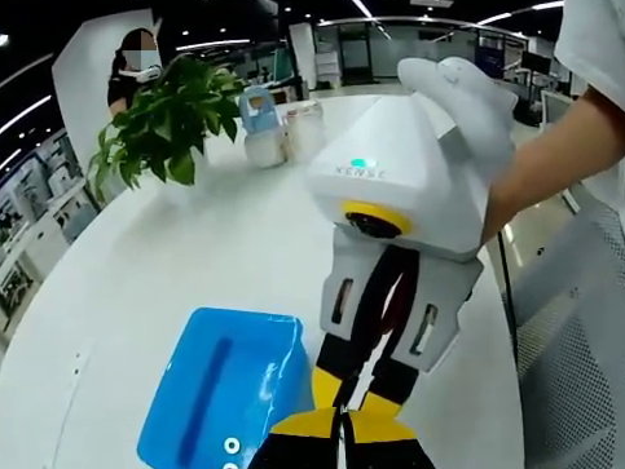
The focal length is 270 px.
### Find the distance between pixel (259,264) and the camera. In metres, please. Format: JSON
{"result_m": 0.384}

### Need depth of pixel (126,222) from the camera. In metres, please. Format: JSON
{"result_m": 0.644}

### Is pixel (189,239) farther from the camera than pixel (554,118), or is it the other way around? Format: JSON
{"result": "pixel (554,118)"}

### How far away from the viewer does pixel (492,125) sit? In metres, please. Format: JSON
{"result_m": 0.073}

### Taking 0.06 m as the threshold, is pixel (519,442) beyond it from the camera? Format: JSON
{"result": true}

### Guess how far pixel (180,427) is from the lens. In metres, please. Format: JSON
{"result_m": 0.192}

